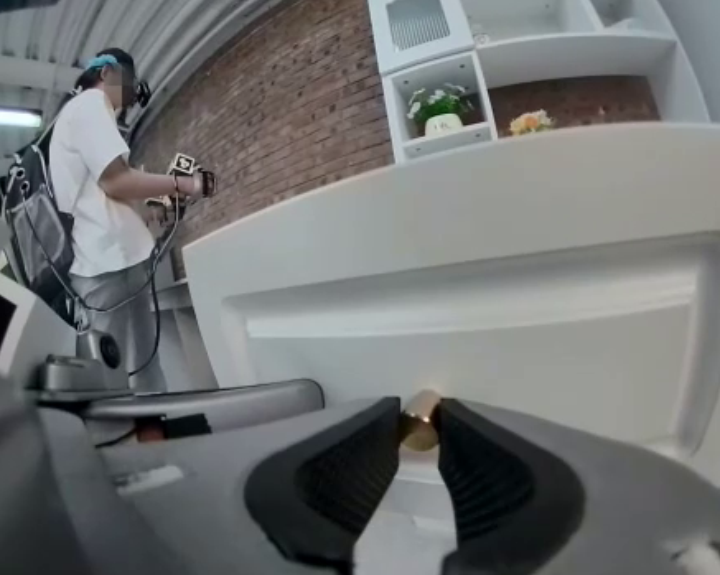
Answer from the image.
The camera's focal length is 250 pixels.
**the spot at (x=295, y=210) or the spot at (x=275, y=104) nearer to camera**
The spot at (x=295, y=210)

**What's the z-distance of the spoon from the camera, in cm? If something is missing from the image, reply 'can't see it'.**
can't see it

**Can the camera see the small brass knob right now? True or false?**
True

